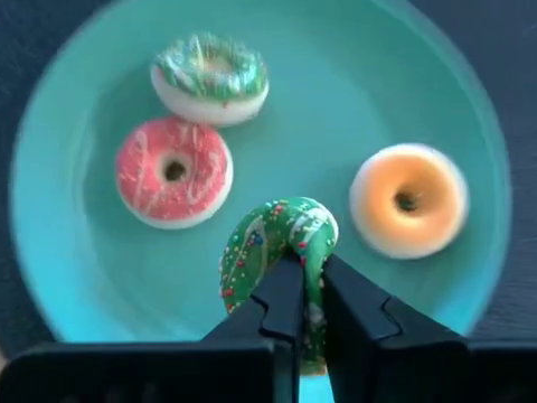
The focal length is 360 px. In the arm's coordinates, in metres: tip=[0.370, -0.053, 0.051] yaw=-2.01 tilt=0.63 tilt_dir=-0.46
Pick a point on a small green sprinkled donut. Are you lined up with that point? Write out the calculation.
Small green sprinkled donut: pixel (278, 252)
Spot straight below the gripper: (301, 275)
Offset right in the image ≈ -0.011 m
Offset up in the image ≈ 0.002 m
Image right, in the arm's axes = (cos(yaw), sin(yaw)) = (cos(-2.01), sin(-2.01)) = (-0.425, -0.905)
Image up, in the arm's axes = (-sin(yaw), cos(yaw)) = (0.905, -0.425)
Move = offset right * image right + offset up * image up = -0.011 * (-0.425, -0.905) + 0.002 * (0.905, -0.425) = (0.006, 0.009) m
New position = tip + move = (0.370, -0.053) + (0.006, 0.009) = (0.376, -0.044) m
Length of the move = sqrt(0.006^2 + 0.009^2) = 0.011 m
Lined up (within 0.02 m)? 0.011 < 0.02, so yes
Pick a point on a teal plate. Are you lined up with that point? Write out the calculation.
Teal plate: pixel (60, 146)
Spot straight below the gripper: (301, 275)
Offset right in the image ≈ -0.101 m
Offset up in the image ≈ 0.051 m
Image right, in the arm's axes = (cos(yaw), sin(yaw)) = (cos(-2.01), sin(-2.01)) = (-0.425, -0.905)
Image up, in the arm's axes = (-sin(yaw), cos(yaw)) = (0.905, -0.425)
Move = offset right * image right + offset up * image up = -0.101 * (-0.425, -0.905) + 0.051 * (0.905, -0.425) = (0.089, 0.070) m
New position = tip + move = (0.370, -0.053) + (0.089, 0.070) = (0.459, 0.017) m
Length of the move = sqrt(0.089^2 + 0.070^2) = 0.113 m
Lined up (within 0.02 m)? 0.113 >= 0.02, so no
